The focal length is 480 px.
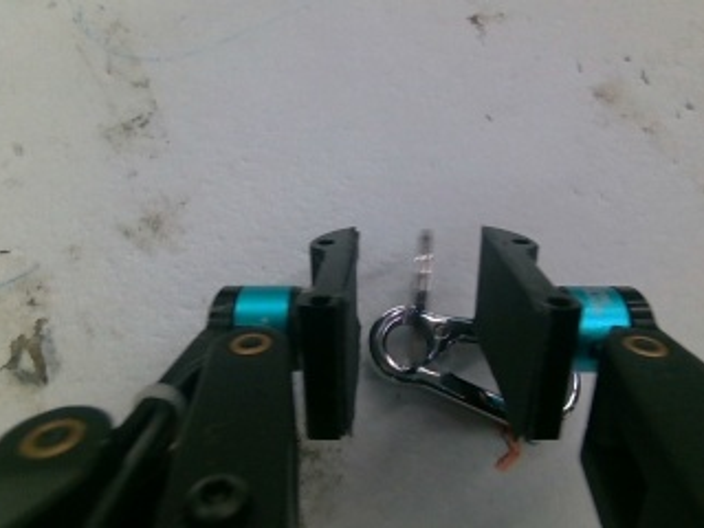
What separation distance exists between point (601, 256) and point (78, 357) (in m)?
0.136

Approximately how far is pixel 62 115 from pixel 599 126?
0.168m

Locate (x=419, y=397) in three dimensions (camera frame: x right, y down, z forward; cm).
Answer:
(1.6, 3.1, 11.2)

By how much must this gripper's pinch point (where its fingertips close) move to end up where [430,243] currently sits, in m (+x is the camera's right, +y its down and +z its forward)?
(0.006, -0.013, 0.016)

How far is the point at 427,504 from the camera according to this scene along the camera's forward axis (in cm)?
10.2

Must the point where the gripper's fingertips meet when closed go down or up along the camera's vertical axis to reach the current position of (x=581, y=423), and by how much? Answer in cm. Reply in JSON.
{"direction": "down", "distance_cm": 2.5}

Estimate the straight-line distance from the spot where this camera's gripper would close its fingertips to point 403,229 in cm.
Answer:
2.5

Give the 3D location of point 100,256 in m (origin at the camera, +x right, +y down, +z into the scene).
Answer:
(-0.068, -0.002, 0.133)

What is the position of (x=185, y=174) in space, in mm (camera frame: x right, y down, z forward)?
(-49, -26, 143)

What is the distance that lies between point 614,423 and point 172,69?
6.40 inches

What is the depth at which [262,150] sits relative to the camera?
0.145m

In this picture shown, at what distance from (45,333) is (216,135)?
0.072m

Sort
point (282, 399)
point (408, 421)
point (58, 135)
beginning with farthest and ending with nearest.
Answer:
point (58, 135) → point (408, 421) → point (282, 399)

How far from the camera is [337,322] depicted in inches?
2.95

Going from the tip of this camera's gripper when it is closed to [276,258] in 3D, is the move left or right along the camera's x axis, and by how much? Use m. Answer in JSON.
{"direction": "left", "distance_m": 0.036}

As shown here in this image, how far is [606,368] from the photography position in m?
0.070

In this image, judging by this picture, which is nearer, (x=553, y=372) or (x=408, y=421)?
(x=553, y=372)

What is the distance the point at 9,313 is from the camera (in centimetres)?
12.7

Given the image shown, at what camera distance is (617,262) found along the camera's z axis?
12.3 centimetres

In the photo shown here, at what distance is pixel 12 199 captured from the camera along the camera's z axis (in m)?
0.143

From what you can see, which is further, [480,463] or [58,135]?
[58,135]

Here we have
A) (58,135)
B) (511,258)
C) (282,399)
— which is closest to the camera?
(282,399)

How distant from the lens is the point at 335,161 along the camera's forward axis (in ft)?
0.466

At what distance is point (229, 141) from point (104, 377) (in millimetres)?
74

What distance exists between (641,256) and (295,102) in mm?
111

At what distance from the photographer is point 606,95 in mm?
147
